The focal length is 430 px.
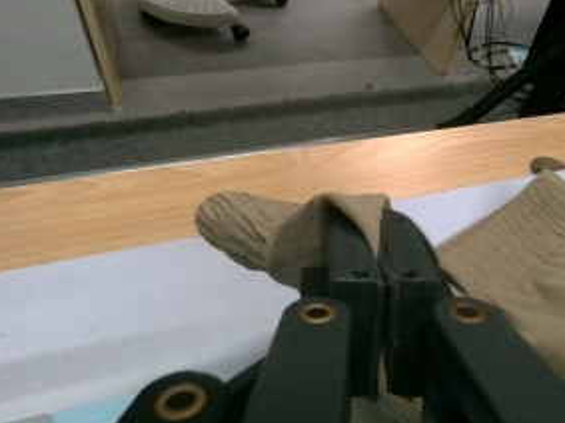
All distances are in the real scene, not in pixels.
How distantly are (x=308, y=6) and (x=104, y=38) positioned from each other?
939mm

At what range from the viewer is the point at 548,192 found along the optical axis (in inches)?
12.54

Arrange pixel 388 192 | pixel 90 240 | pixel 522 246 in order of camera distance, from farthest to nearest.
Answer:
pixel 388 192, pixel 90 240, pixel 522 246

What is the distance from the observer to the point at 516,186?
36.2 centimetres

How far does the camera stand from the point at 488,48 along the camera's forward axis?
1.575 meters

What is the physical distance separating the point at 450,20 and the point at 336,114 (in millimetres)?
547

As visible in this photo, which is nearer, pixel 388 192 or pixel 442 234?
pixel 442 234

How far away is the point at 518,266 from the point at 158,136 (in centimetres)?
116.1

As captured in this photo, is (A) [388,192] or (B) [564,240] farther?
(A) [388,192]

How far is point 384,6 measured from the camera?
6.146 feet

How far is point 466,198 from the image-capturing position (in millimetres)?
350

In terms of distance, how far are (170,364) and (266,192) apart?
6.47 inches

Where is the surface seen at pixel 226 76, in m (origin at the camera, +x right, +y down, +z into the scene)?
(-0.186, -0.458, 1.504)

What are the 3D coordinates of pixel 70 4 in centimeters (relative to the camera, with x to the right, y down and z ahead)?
(-51.5, -50.6, 111.6)

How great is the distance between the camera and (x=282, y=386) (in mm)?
56

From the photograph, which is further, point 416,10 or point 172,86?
point 416,10

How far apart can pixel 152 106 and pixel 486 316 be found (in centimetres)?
142.1

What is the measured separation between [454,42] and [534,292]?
1.465 m

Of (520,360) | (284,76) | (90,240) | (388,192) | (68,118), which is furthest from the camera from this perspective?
(284,76)

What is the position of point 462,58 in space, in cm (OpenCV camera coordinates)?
(70.1, -59.6, 163.7)

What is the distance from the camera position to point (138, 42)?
1.608 metres

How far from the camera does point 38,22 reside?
112.6 cm

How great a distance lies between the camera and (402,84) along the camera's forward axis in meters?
1.537
